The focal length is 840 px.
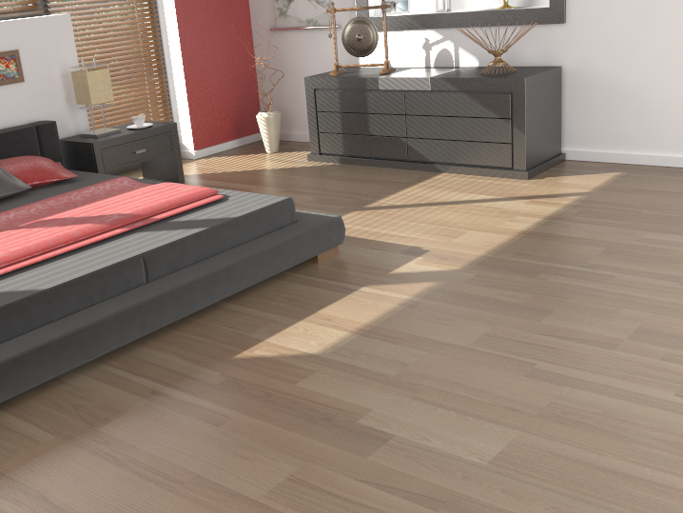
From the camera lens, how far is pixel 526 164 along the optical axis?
5168 mm

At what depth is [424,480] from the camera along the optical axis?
7.38 feet

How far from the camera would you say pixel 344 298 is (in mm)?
3539

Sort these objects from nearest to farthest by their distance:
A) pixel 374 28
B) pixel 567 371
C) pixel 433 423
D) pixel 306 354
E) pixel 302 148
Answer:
pixel 433 423 → pixel 567 371 → pixel 306 354 → pixel 374 28 → pixel 302 148

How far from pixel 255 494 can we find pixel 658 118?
3898mm

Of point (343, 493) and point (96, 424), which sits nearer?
point (343, 493)

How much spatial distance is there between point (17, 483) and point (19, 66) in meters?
3.58

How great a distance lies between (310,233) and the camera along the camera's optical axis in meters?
3.88

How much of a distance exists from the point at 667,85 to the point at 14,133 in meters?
3.92

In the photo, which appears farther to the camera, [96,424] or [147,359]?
[147,359]

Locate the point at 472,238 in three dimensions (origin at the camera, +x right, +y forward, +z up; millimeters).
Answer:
(638, 4174, 88)

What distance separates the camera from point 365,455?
2381 mm

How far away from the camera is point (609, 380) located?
2705mm

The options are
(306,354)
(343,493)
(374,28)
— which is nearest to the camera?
(343,493)

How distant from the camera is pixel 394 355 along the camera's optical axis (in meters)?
2.98

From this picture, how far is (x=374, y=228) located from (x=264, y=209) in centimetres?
80

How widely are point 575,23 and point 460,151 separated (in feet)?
3.40

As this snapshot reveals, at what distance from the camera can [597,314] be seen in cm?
319

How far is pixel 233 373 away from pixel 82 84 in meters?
3.13

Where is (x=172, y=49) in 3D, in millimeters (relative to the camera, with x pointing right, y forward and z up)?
(-1298, 6427, 1587)

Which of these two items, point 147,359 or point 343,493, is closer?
point 343,493

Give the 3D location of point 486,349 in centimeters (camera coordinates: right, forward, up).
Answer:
(50, 298, -33)

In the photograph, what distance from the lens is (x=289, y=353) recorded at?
120 inches
